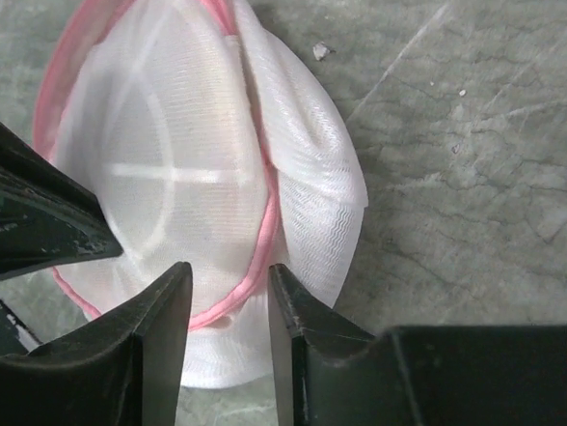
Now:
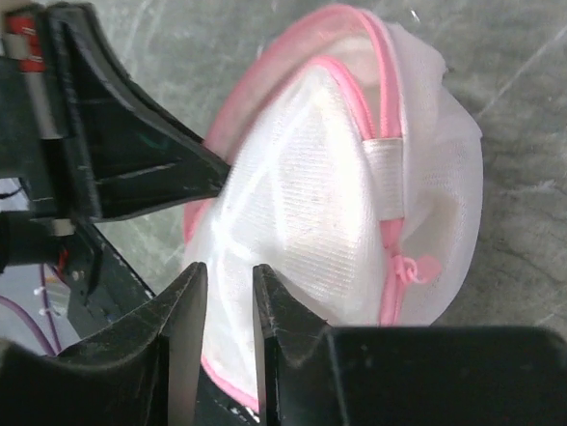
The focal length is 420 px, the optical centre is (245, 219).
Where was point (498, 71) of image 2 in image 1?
[379, 52]
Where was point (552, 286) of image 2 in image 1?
[441, 288]
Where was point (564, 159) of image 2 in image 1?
[449, 150]
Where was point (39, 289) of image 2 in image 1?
out of view
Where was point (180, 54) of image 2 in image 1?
[35, 32]
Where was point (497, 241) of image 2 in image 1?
[385, 241]
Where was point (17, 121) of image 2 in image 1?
out of view
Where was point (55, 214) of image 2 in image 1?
moved
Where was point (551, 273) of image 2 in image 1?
[440, 275]
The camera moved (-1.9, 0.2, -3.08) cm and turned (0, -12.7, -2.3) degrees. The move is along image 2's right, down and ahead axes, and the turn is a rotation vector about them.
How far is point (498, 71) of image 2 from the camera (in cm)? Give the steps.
In image 1: (379, 52)
Lens distortion: small
Corrected for the turn = (379, 52) rotated by (0, 12.7, 2.3) degrees = (499, 42)
Disparity in y = 42 − 71 = -29 px
Pixels from centre = 42 − 219 = -177 px
Depth = (focal length × move down − pixels from centre × move ahead) / disparity = (420 × 0.2 − (-177) × (-3.08)) / (-29) = (84 − 545.16) / (-29) = -461.16 / (-29) = 15.9 cm
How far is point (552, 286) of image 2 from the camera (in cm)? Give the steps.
In image 1: (441, 288)
Lens distortion: small
Corrected for the turn = (441, 288) rotated by (0, 12.7, 2.3) degrees = (566, 309)
Disparity in y = 309 − 286 = 23 px
Pixels from centre = 309 − 219 = 90 px
Depth = (focal length × move down − pixels from centre × move ahead) / disparity = (420 × 0.2 − 90 × (-3.08)) / 23 = (84 − (-277.2)) / 23 = 361.2 / 23 = 15.7 cm
